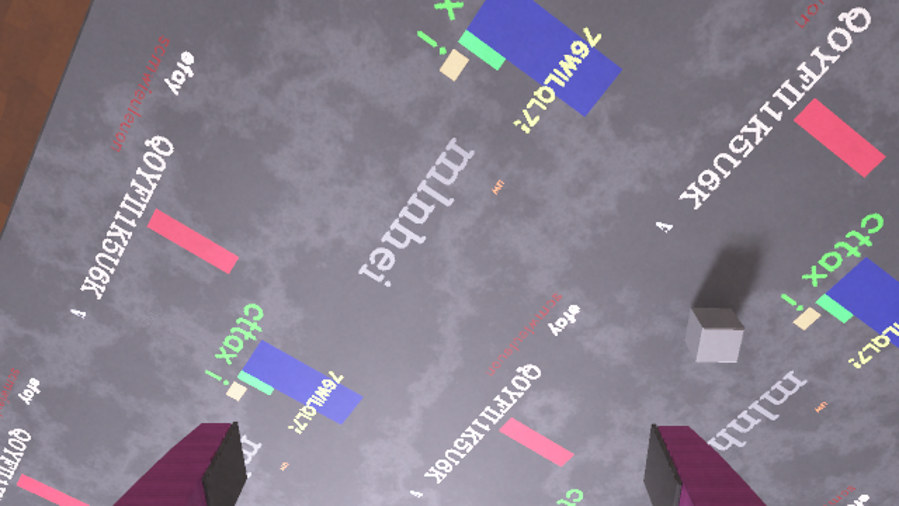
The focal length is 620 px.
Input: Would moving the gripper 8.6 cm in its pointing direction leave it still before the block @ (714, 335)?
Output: Yes.
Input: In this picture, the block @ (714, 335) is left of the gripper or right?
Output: Right.
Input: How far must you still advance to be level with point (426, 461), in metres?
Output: Approximately 0.17 m.
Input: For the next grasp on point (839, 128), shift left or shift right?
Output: Right.
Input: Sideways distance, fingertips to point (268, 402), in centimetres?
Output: Left by 9 cm.
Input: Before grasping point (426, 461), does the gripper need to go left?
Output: Yes.
